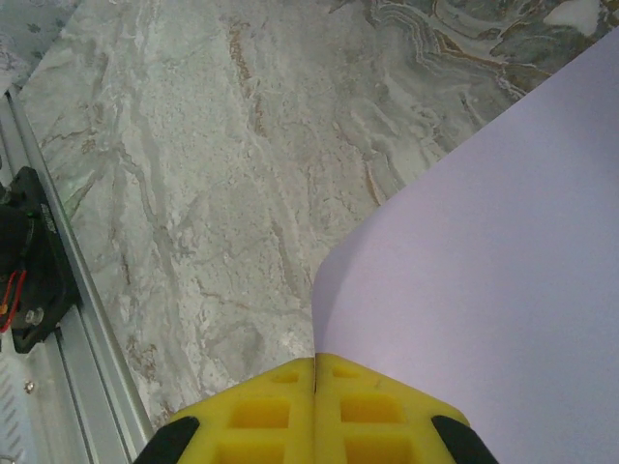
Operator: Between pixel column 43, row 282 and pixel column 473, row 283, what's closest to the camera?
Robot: pixel column 473, row 283
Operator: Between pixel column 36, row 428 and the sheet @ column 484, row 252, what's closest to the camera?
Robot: sheet @ column 484, row 252
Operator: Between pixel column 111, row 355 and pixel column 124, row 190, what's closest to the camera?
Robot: pixel column 111, row 355
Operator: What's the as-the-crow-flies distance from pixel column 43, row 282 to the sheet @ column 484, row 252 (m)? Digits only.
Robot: 0.321
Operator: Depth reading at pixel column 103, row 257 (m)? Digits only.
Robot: 0.285
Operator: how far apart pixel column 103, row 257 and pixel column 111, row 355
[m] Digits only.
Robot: 0.076
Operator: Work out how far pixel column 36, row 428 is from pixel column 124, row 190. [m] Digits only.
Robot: 0.181
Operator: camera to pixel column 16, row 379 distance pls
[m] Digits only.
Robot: 0.296
